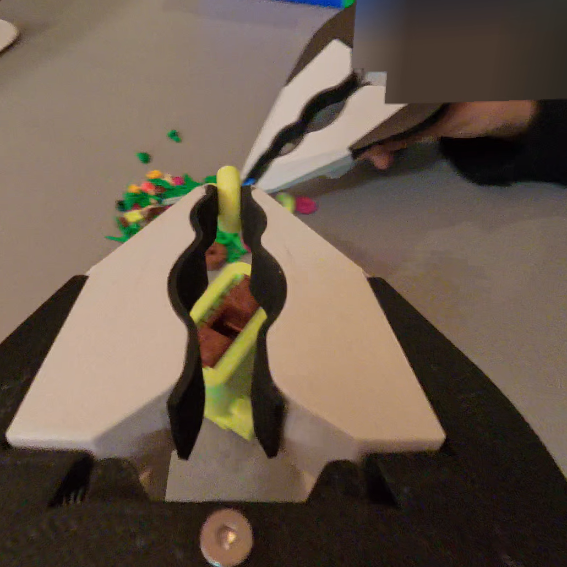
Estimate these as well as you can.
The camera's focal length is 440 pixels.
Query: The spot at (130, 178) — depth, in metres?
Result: I'd estimate 0.295 m.
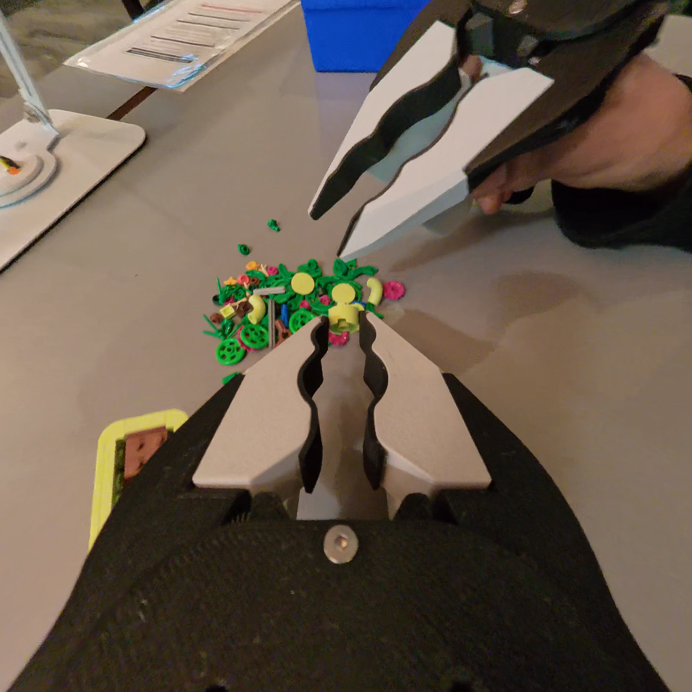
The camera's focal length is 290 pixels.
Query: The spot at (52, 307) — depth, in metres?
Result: I'd estimate 0.214 m.
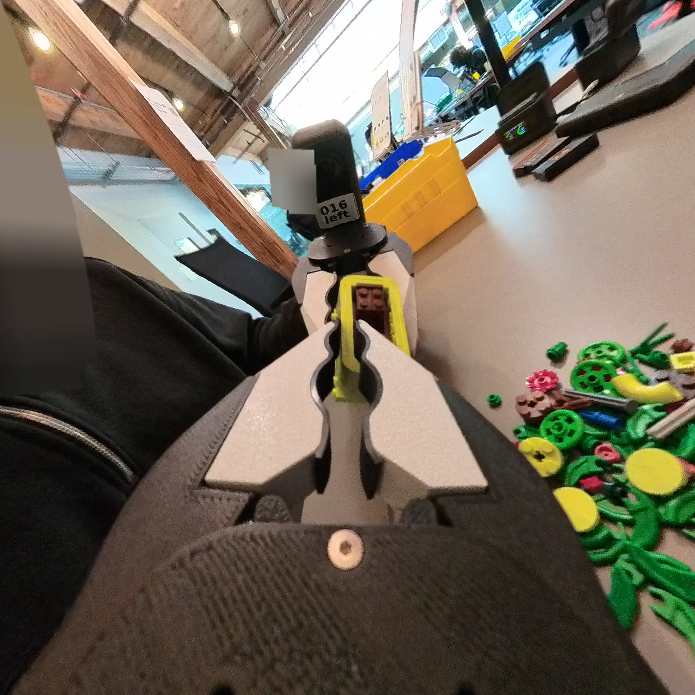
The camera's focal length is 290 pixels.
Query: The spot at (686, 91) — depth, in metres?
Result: I'd estimate 0.280 m.
